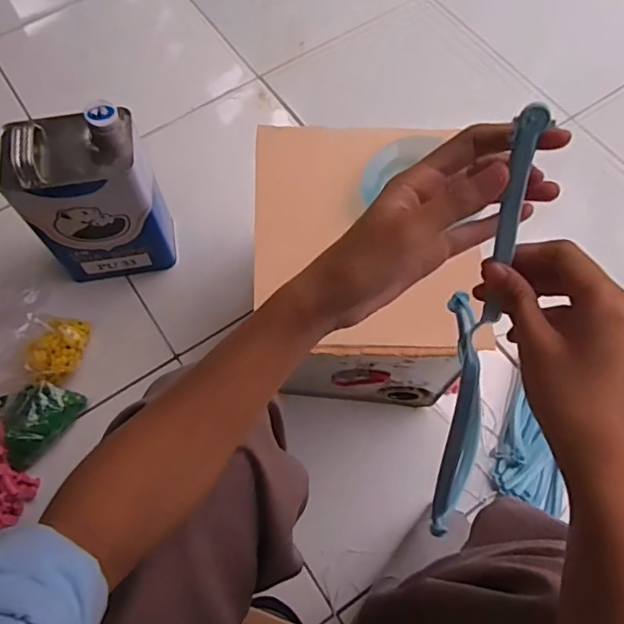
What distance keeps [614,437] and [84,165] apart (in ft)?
1.949

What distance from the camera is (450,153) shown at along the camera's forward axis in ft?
0.898

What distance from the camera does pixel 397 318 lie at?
707mm

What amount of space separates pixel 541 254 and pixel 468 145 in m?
0.069

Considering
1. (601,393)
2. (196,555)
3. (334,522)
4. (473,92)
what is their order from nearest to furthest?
(601,393)
(196,555)
(334,522)
(473,92)

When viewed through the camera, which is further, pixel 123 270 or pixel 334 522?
pixel 123 270

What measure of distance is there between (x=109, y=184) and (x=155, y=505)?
449 mm

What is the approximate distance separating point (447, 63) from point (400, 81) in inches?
3.15

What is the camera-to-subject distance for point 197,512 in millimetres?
332

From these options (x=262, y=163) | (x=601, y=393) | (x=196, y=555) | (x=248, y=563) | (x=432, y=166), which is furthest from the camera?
(x=262, y=163)

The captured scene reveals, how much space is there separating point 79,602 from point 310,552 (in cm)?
45.5

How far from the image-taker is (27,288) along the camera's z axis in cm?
74.7

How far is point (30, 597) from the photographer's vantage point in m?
0.236

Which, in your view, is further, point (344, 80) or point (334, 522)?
point (344, 80)

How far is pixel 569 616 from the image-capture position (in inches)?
10.53

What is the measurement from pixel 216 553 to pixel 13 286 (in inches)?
23.00

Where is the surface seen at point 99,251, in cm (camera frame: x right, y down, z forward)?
(-30.1, -8.5, 73.5)

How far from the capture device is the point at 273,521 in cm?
37.1

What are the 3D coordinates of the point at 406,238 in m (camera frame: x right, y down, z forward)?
(0.045, -0.035, 0.260)

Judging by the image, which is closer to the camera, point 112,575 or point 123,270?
point 112,575

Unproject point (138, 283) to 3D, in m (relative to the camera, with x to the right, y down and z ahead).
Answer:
(-0.272, -0.044, 0.816)

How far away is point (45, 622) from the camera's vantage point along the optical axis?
0.773 feet

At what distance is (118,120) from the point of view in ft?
2.032
